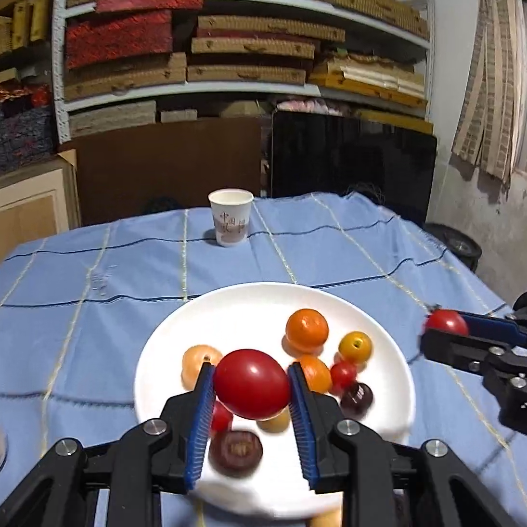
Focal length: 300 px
Q1. A scanner reads this picture one horizontal line at a time, beginning with the bottom line. Which of the red tomato located at (252, 384) or the paper cup does it reach first? Format: JSON
A1. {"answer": "the red tomato"}

Q2. Answer true or false: the paper cup would be the shorter one if set beside the red tomato located at (252, 384). Format: JSON
A2. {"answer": "false"}

Q3. Zoomed in at the bottom of this image and scrolling up, which of the dark fruit located at (236, 452) or the paper cup comes into view first? Format: JSON
A3. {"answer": "the dark fruit"}

Q4. To look directly at the white plate located at (168, 348), should a person sharing the camera's viewpoint turn left or right? Format: JSON
A4. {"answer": "left"}

Q5. If the two were slid sideways, each keeping its distance from the camera, until they overlapped in the picture, which of the red tomato located at (252, 384) or the dark fruit located at (236, 452) would be on top? Format: JSON
A5. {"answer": "the red tomato"}

Q6. If this photo were printed on thin paper and viewed from the front, which side would the white plate located at (168, 348) be on, left or right? Format: JSON
A6. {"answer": "left"}

